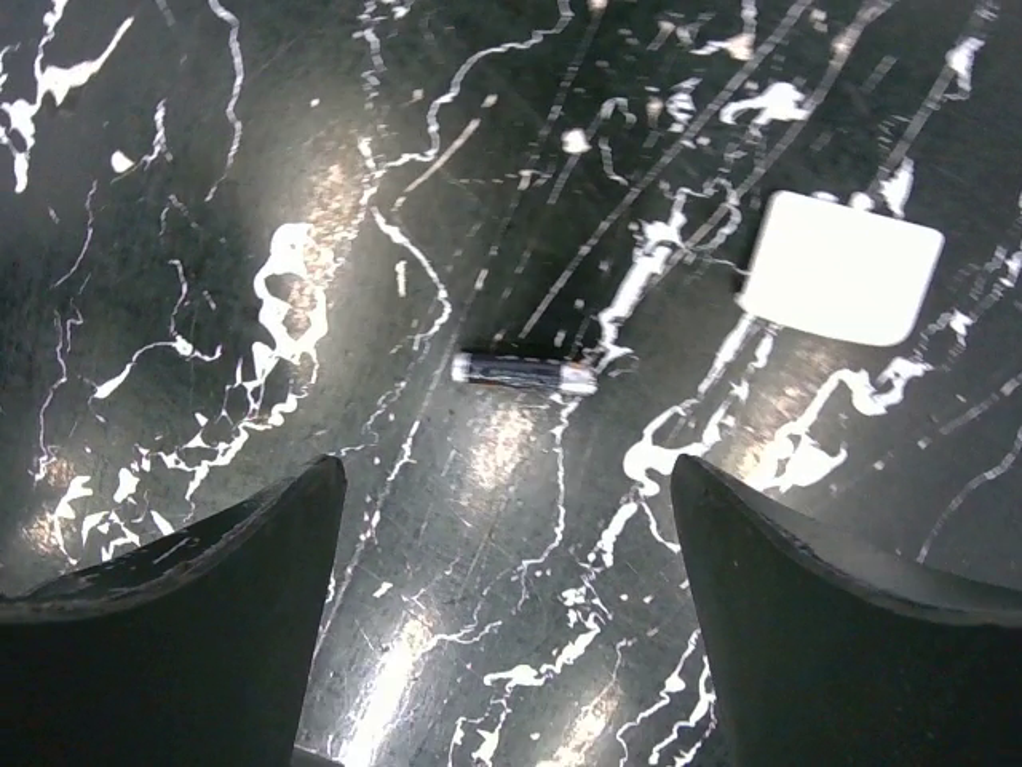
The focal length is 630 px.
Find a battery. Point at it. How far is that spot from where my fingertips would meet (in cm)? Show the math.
Where the fingertips would meet: pixel (509, 472), depth ≈ 14.9 cm
Battery: pixel (470, 368), depth ≈ 19.2 cm
Ahead = object depth − fingertip depth = 19.2 − 14.9 = 4.3 cm
Right of the fingertips ≈ -1.3 cm
Down from the fingertips ≈ -2.6 cm
Straight-line distance = √(ahead² + right² + down²) = √(4.3² + (-1.3)² + (-2.6)²) = 5.2 cm
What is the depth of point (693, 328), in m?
0.19
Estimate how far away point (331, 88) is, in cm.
17.6
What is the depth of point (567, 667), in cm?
23.4
